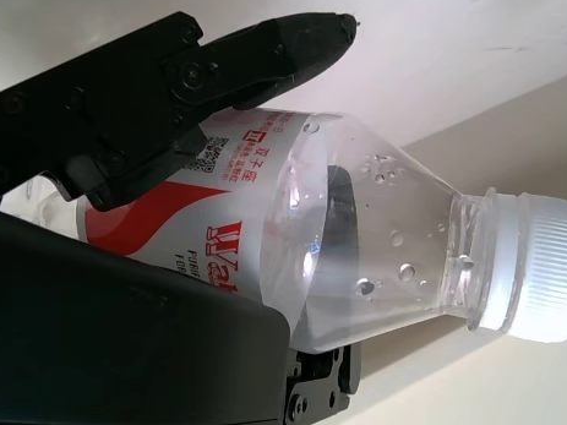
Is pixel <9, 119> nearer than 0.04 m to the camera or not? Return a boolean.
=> false
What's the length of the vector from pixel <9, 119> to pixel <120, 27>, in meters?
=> 0.169 m
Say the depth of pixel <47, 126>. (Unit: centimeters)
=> 7.3 cm
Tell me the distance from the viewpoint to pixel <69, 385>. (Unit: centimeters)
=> 5.8 cm
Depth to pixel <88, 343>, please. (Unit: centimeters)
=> 6.0 cm
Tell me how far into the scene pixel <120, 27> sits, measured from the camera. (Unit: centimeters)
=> 21.8 cm
